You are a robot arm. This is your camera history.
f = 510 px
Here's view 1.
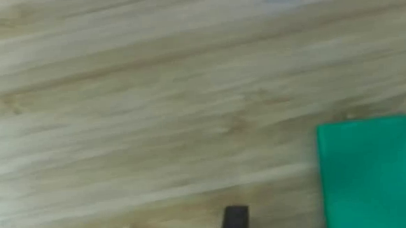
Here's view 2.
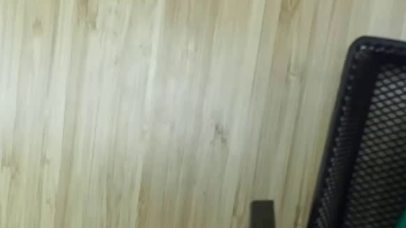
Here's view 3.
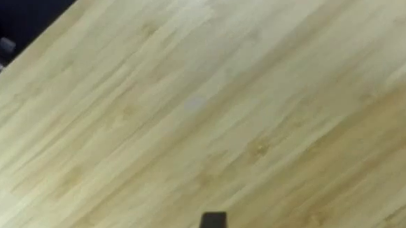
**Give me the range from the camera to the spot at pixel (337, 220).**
About 25.3 centimetres

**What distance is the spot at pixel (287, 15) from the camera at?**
About 26.5 centimetres

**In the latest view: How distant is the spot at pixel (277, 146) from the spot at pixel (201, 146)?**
About 4.2 centimetres

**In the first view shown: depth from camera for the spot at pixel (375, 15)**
About 15.8 centimetres

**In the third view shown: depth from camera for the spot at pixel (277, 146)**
About 26.5 centimetres

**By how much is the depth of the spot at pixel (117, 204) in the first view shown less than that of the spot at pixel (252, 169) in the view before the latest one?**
5.8 centimetres

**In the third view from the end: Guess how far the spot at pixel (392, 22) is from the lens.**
About 15.7 centimetres

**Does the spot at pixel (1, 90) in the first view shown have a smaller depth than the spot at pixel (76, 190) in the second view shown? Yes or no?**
Yes

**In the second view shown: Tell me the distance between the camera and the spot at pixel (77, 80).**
About 27.9 centimetres

